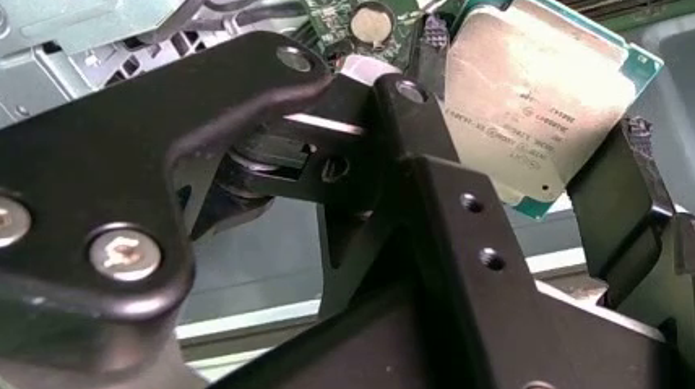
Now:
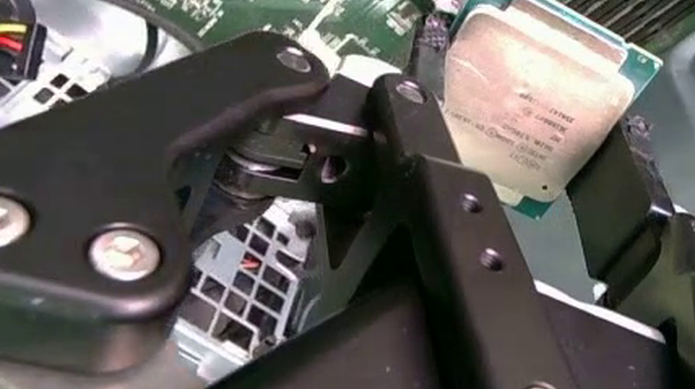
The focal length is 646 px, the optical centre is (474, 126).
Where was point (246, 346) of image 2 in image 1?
hidden
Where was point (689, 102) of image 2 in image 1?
hidden
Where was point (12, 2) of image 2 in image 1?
out of view
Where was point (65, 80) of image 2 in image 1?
out of view
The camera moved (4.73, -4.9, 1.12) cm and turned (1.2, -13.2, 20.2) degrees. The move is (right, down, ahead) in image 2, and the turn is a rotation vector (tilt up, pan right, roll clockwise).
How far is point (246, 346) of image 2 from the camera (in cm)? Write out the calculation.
In image 1: hidden, so can't triangulate
Depth ≈ 29.7 cm
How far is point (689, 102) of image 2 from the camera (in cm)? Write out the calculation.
In image 1: hidden, so can't triangulate
Depth ≈ 25.7 cm
